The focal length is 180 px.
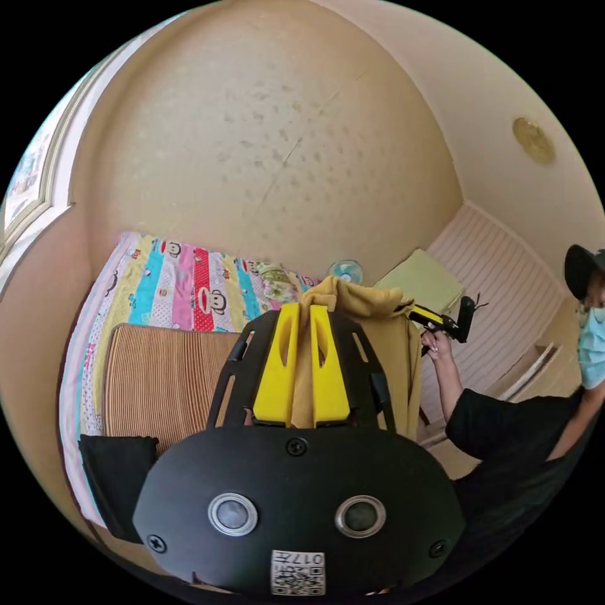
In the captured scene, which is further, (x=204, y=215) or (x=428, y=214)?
(x=428, y=214)

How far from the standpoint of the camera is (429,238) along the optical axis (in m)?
2.150

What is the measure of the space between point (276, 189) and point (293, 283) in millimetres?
805

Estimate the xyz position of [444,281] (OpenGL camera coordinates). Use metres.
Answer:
(1.784, 0.360, -1.858)

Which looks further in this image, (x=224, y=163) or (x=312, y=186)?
(x=312, y=186)

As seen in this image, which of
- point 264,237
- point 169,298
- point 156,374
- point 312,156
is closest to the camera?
point 156,374

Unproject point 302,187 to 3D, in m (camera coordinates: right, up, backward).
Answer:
(-0.021, 0.922, -1.163)

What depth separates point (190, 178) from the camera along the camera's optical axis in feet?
2.650

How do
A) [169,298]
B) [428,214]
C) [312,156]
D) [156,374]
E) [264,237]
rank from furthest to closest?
[428,214], [264,237], [312,156], [169,298], [156,374]

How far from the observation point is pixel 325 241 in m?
1.605

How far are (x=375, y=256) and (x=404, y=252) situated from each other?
0.543 metres

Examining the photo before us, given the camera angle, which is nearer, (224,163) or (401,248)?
(224,163)

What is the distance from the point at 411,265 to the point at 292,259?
168.4 cm

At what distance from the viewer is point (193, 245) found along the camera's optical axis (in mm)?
1143

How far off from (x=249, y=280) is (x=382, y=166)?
1.539m

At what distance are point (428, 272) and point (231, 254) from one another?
234.4 cm

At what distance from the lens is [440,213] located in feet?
6.078

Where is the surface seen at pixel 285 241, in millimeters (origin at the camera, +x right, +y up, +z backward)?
(-175, 585, -1452)

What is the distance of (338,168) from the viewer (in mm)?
1129

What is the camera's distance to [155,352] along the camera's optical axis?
0.561 m

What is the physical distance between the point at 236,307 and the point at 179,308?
0.332 meters

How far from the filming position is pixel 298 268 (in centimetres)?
171.4

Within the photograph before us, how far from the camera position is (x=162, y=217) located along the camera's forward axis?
2.904 ft
